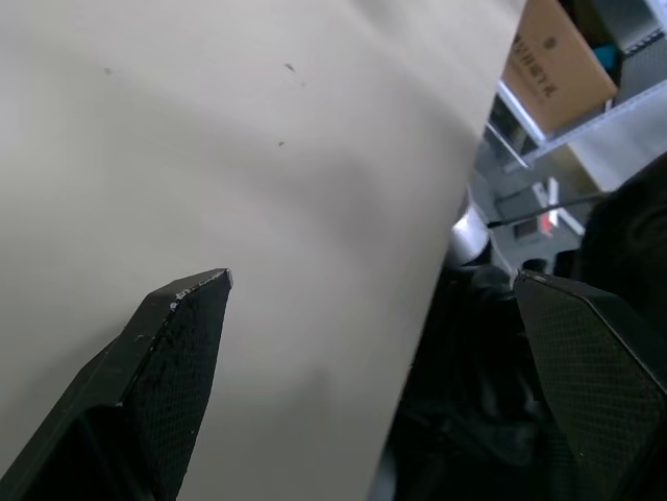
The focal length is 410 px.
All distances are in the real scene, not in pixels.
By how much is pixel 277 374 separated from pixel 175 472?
0.04 m

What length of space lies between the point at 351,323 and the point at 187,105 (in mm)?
81

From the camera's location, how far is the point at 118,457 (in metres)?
0.06

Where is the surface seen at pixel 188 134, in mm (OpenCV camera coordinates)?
(-42, -33, 115)

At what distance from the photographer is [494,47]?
0.27 meters

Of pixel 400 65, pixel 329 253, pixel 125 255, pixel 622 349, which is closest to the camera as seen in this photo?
pixel 622 349

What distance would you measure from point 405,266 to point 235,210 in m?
0.07

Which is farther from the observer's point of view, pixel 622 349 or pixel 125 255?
pixel 125 255

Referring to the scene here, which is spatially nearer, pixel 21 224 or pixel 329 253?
pixel 21 224

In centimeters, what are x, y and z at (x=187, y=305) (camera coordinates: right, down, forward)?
(-2.7, 1.0, 7.5)

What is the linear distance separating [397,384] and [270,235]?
0.203 ft

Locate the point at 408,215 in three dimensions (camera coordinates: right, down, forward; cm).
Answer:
(2.8, -1.4, 15.9)

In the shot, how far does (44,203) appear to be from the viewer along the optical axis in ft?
0.29

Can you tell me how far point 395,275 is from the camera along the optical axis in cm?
14.5

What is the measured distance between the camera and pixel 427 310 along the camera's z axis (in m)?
0.15

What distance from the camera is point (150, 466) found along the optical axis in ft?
0.20

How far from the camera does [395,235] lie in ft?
0.50

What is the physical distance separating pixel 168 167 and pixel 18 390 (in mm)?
60

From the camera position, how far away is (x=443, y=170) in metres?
0.18

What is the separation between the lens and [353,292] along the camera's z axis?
0.13m

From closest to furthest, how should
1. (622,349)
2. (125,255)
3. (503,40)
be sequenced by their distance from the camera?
(622,349) → (125,255) → (503,40)

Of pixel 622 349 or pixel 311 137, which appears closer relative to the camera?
pixel 622 349

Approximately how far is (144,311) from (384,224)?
9.6 centimetres
